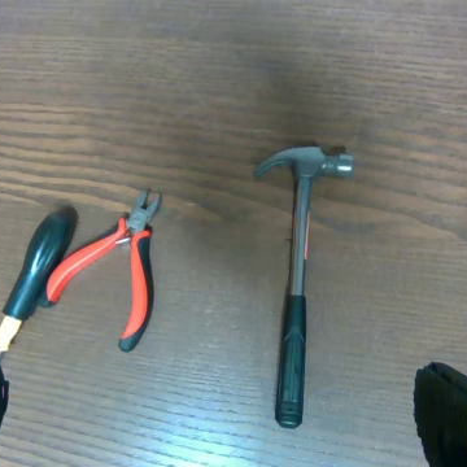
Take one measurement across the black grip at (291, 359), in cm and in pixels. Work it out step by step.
Physical size ≈ 8.1 cm
Endpoints: (288, 427), (294, 296)
Apparent size = √((294 - 288)² + (427 - 296)²) = 131 px
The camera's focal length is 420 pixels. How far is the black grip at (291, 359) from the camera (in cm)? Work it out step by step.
Depth = focal length · physical size / apparent size = 420 · 8.1 / 131 = 26.0 cm
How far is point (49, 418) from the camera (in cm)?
28.2
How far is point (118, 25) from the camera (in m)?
0.338
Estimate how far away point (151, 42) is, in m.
0.333
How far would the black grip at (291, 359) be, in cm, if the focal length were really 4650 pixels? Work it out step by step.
Depth = focal length · physical size / apparent size = 4650 · 8.1 / 131 = 287.5 cm
